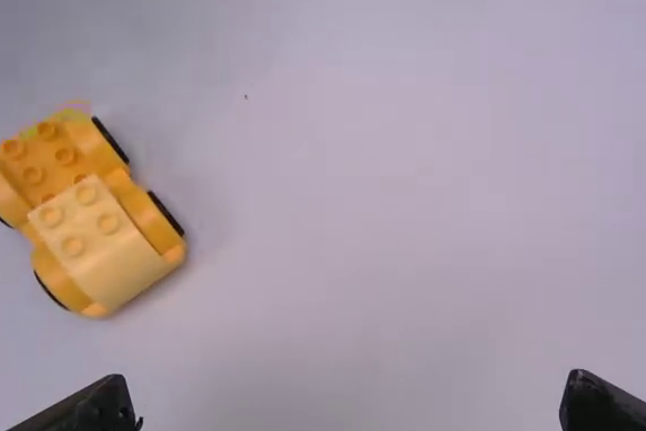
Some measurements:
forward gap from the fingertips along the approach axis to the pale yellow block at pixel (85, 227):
9.5 cm.
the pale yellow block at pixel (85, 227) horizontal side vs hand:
Left.
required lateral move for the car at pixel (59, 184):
Left.
